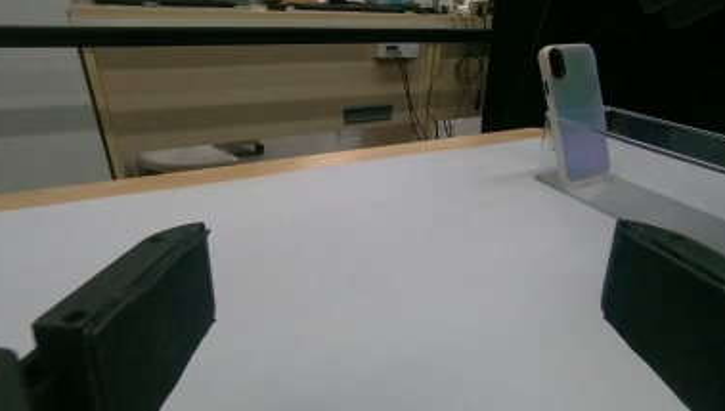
The distance from the camera to the case at 574,113 is 429 mm.
Measured from the camera, the spot at 178,109 is 1320 mm away.
Seen from the camera, the spot at 571,190 lies at a depth of 417 mm.
Depth comparison of the spot at 460,314 and the spot at 33,69: the farther is the spot at 33,69.
The spot at 450,358 is at a depth of 221 mm.
From the case at 574,113 to the spot at 571,190 it is 81 mm.
A string stretched from the spot at 450,358 to the spot at 324,75 would measure 1376 mm.
